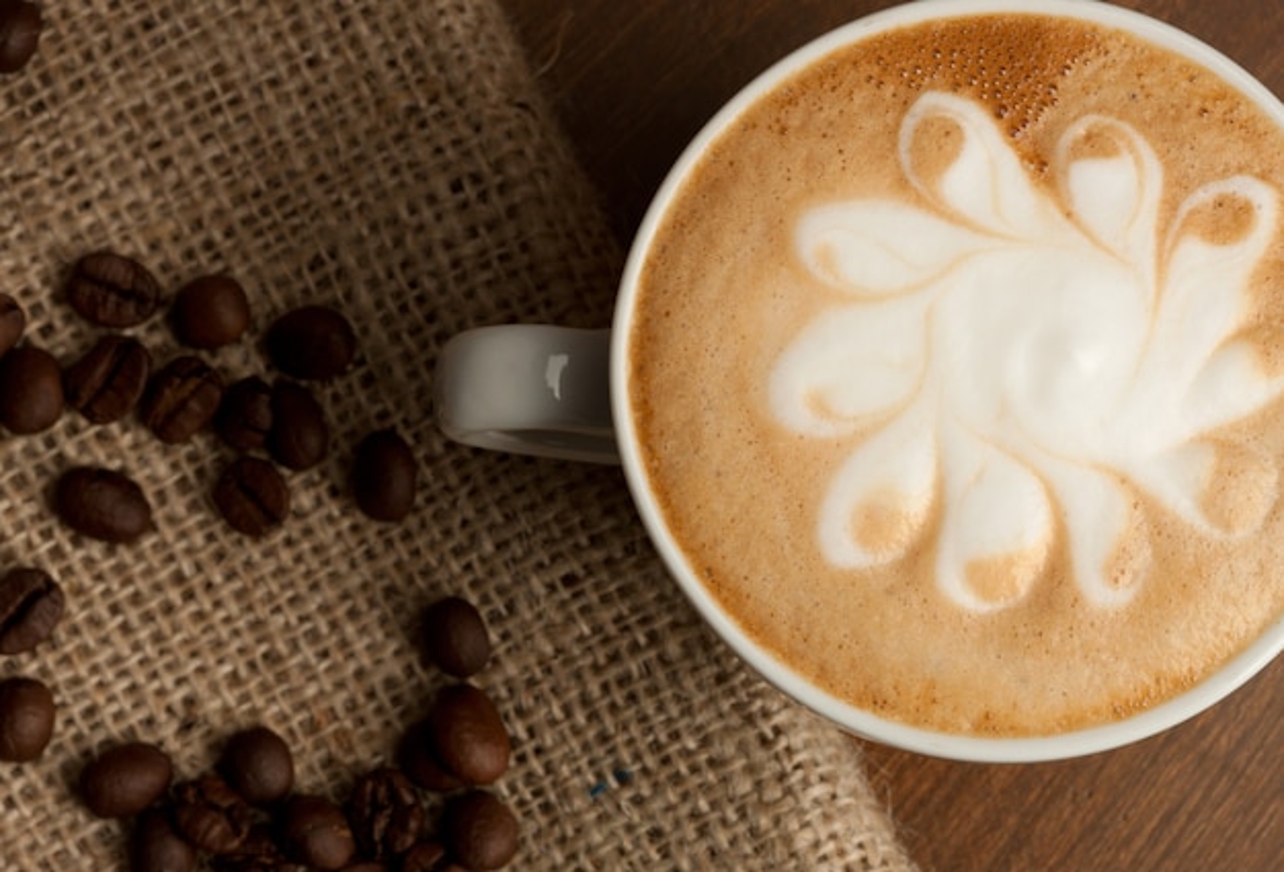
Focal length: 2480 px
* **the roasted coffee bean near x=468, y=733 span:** 15 millimeters
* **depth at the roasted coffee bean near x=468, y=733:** 362 millimeters
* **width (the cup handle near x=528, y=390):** 17 millimeters
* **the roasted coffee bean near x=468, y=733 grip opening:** 11 millimeters
